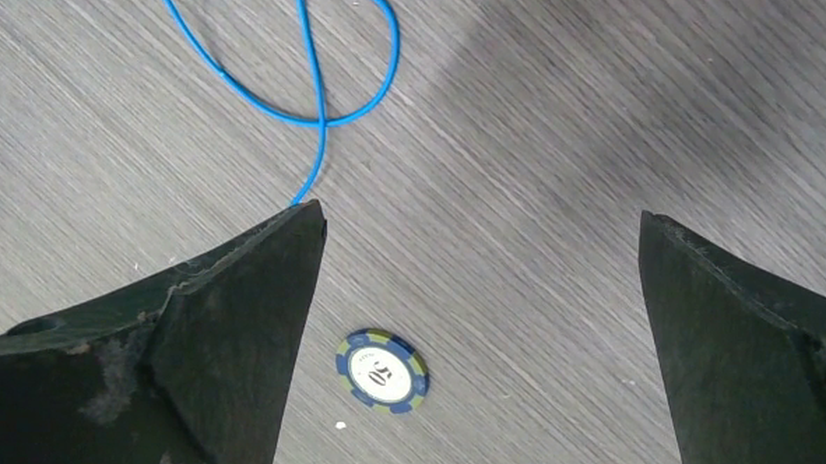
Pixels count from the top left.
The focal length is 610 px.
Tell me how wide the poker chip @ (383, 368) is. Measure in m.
0.039m.
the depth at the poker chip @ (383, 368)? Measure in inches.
9.4in.
